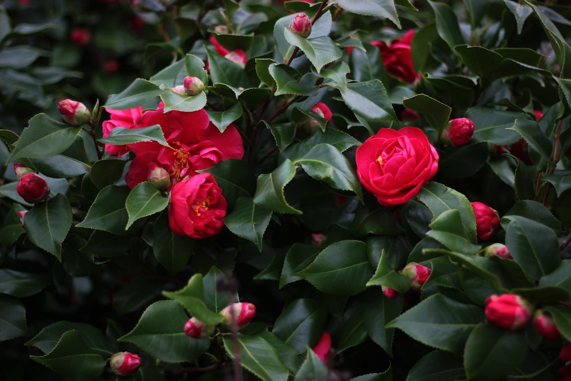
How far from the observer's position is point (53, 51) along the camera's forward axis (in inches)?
60.5

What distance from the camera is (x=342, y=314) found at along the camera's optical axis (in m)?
0.76

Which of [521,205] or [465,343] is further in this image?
[521,205]

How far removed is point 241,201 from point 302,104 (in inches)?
6.9

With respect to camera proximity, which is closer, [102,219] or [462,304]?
[462,304]

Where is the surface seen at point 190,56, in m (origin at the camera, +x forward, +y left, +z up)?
(0.77, 0.14, 0.20)

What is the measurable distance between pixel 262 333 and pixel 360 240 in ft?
0.63

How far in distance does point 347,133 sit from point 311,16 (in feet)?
0.62

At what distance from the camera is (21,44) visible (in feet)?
4.58

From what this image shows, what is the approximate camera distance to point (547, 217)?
2.27 feet

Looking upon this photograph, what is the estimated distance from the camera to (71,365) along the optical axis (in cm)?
71

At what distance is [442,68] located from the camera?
1044 millimetres

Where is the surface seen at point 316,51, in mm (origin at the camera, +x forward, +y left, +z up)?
(702, -42, 188)

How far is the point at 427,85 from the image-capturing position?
0.87 meters

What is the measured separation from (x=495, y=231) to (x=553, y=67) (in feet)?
1.74

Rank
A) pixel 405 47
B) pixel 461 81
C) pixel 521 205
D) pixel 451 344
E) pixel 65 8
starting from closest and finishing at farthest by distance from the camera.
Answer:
pixel 451 344
pixel 521 205
pixel 461 81
pixel 405 47
pixel 65 8

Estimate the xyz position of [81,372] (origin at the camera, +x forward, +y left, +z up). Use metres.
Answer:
(0.71, 0.28, -0.25)

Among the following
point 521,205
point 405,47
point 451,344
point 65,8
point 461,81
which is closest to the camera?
point 451,344

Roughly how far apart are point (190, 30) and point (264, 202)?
53cm

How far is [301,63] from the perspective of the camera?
78cm

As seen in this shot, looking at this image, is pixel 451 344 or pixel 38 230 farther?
pixel 38 230

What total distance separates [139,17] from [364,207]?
118cm

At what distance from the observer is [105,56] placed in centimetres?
159
